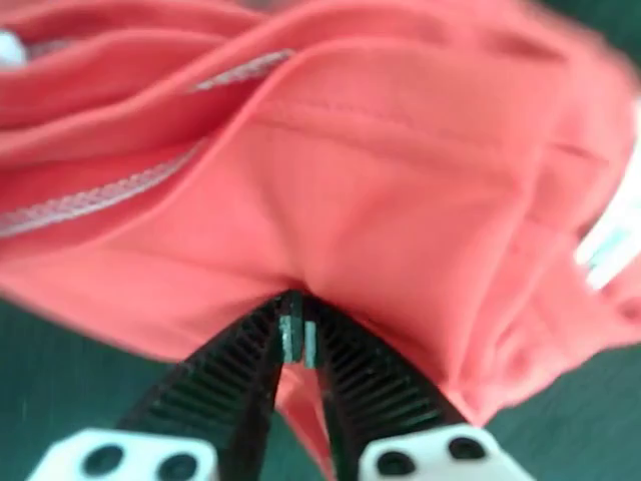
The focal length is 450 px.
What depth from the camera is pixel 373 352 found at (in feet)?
0.334

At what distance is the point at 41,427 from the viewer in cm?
15.3

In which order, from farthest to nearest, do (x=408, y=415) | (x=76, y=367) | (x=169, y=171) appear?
(x=76, y=367) > (x=169, y=171) > (x=408, y=415)

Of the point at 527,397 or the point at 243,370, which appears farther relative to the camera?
the point at 527,397

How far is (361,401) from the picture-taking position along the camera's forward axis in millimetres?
89

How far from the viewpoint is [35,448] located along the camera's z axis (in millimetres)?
158

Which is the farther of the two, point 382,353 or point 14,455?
point 14,455

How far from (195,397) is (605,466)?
5.72 inches

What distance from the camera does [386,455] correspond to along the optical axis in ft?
0.246

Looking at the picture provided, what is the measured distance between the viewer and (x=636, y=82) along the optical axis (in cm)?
10.2

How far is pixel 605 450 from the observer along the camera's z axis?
5.89 inches

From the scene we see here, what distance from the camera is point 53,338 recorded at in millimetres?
137

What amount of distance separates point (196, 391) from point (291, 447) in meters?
0.076

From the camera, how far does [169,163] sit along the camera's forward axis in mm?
115

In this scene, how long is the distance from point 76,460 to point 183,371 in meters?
0.026

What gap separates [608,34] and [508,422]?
0.370 feet

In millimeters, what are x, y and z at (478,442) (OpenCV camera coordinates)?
(28, 35, 77)

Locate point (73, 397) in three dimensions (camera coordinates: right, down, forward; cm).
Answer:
(-7.8, 5.3, 14.7)

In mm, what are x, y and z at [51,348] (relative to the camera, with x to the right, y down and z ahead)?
(-80, 35, 139)

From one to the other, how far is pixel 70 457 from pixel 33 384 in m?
0.090

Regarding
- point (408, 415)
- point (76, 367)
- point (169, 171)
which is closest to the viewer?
point (408, 415)
